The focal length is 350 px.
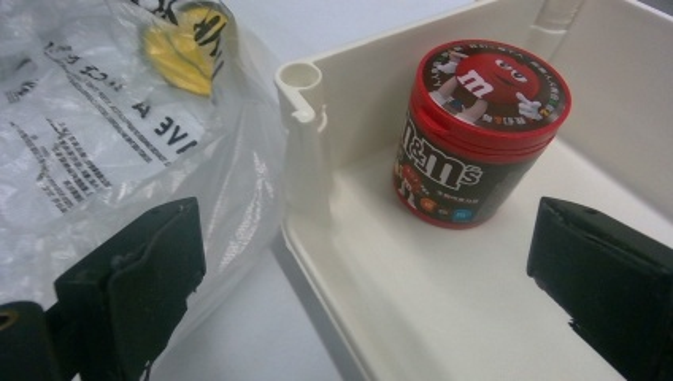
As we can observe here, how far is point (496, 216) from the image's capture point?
0.194 metres

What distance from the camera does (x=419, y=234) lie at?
0.186m

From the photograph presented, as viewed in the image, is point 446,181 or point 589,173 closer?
point 446,181

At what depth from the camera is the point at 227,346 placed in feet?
0.502

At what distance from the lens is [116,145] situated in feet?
0.715

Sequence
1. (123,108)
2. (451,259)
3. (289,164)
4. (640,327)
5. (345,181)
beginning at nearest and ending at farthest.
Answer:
(640,327) → (289,164) → (451,259) → (345,181) → (123,108)

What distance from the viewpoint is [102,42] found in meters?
0.275

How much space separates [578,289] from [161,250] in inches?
3.51

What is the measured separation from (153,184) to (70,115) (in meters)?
0.119

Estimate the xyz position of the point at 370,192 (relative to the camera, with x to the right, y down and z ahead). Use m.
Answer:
(0.020, 0.002, 0.200)

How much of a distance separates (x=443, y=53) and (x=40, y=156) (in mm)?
232

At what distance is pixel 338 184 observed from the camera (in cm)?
20.2

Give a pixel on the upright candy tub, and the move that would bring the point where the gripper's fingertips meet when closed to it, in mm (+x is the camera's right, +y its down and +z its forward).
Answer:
(478,130), offset (45, -29, 18)

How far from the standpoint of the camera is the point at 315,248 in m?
0.165

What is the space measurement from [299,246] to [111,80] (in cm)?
19.5

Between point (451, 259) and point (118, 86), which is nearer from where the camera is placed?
point (451, 259)

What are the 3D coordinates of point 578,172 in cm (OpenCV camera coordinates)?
(15.1, -1.1, 21.3)

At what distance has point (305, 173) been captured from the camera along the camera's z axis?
0.142 metres
